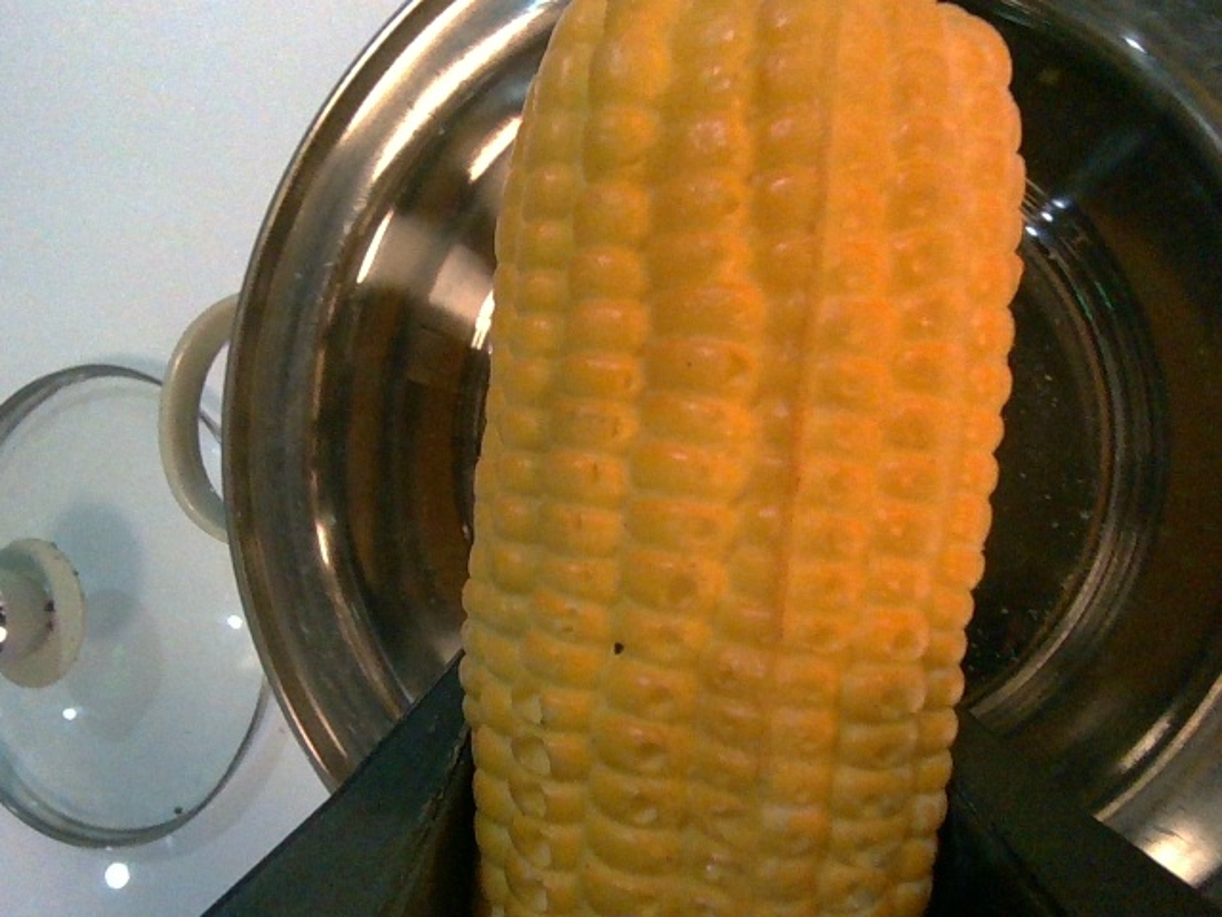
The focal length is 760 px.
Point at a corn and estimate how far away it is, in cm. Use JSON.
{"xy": [736, 480], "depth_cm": 6.0}
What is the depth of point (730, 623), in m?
0.060
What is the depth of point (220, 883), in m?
0.346
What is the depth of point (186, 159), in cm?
36.3
